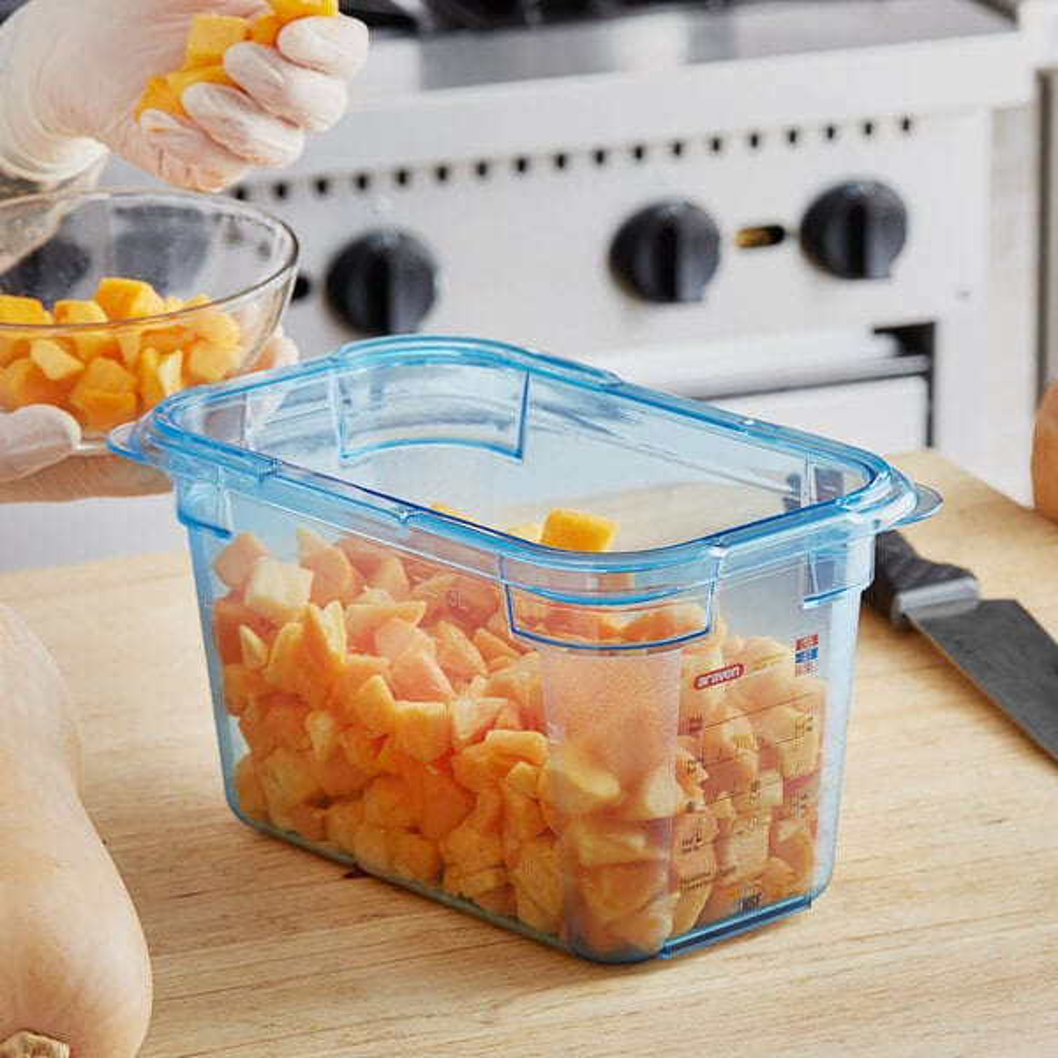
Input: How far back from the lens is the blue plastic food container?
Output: 104.0 cm
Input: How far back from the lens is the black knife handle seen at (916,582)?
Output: 130.6 cm
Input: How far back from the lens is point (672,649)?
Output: 102.9 cm
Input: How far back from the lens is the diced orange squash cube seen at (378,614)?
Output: 109.0 cm
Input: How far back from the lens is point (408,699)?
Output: 108.2 cm
